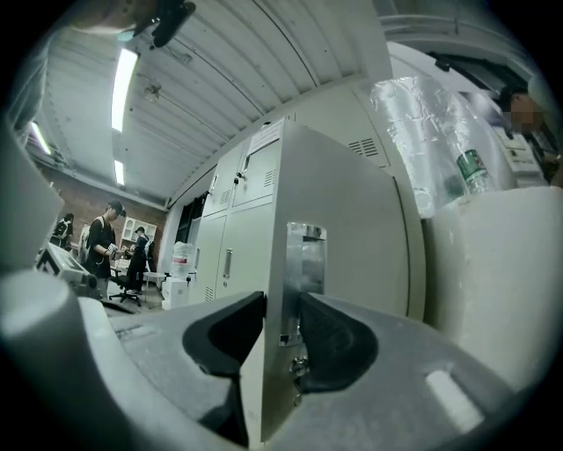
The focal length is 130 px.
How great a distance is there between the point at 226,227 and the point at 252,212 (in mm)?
154

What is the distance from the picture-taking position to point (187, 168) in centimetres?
244.1

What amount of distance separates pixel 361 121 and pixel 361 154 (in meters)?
0.142

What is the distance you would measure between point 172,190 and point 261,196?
173.72 inches

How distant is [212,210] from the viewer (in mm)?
655

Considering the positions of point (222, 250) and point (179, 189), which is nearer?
point (222, 250)

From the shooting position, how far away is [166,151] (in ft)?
6.161

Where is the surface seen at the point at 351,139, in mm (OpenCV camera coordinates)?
(196, -243, 315)

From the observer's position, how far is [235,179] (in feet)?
1.722

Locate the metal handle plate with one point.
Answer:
(305, 264)

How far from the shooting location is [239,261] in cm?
42.9

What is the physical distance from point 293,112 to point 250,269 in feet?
2.279

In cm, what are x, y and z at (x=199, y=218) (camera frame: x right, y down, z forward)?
(-187.1, -14.3, 270.9)

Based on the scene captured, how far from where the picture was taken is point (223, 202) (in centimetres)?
60.7

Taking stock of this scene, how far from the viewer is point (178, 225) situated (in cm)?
336.1

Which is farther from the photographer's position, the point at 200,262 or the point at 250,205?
the point at 200,262

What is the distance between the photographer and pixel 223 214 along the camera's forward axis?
578 mm

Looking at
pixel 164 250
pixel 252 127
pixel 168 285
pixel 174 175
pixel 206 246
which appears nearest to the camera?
pixel 206 246
